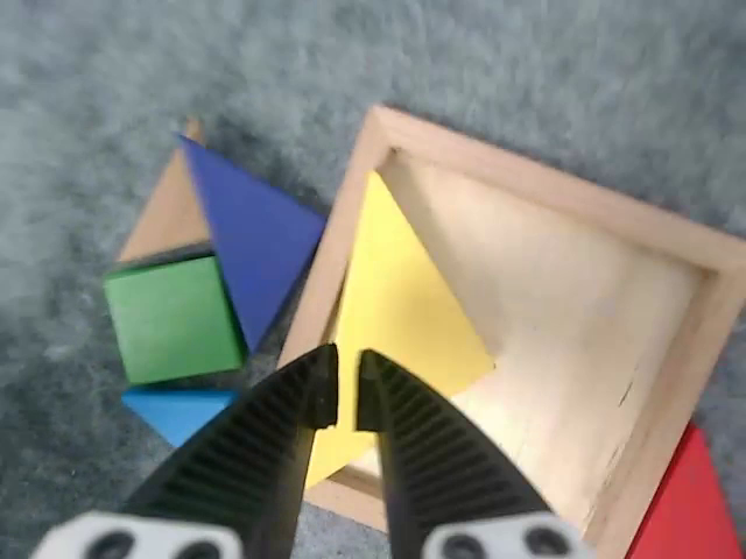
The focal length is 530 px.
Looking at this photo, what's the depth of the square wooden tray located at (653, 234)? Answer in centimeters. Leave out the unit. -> 15.1
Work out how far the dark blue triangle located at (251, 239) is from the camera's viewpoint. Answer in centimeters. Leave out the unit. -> 16.1
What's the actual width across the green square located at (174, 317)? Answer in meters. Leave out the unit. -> 0.038
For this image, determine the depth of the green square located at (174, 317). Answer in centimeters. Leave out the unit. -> 16.5
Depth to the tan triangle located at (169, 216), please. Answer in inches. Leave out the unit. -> 6.6
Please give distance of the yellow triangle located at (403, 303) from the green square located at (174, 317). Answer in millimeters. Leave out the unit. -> 71
